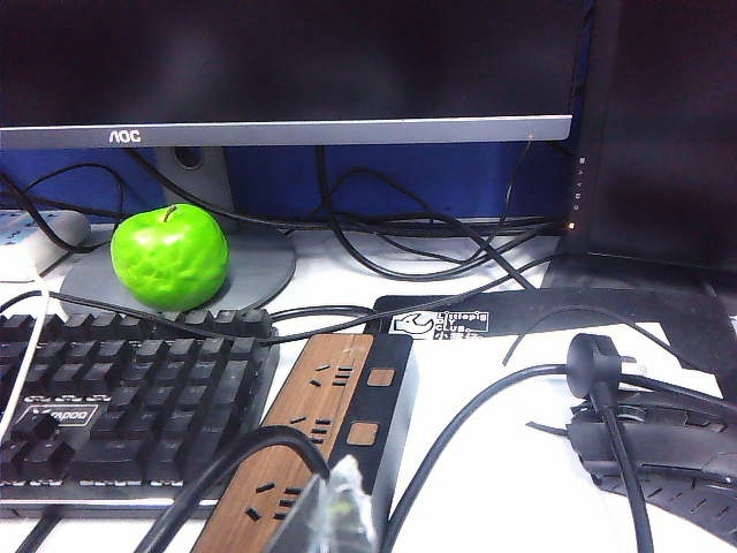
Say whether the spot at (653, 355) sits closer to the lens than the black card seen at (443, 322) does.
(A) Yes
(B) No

(A)

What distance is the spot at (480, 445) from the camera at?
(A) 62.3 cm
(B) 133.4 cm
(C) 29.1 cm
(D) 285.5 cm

(C)

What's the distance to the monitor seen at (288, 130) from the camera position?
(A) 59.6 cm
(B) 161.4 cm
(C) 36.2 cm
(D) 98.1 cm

(C)

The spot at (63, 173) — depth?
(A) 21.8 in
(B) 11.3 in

(A)

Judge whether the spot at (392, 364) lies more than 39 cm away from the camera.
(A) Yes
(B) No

(B)

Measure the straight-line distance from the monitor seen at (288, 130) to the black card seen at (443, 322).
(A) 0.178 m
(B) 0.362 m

(A)

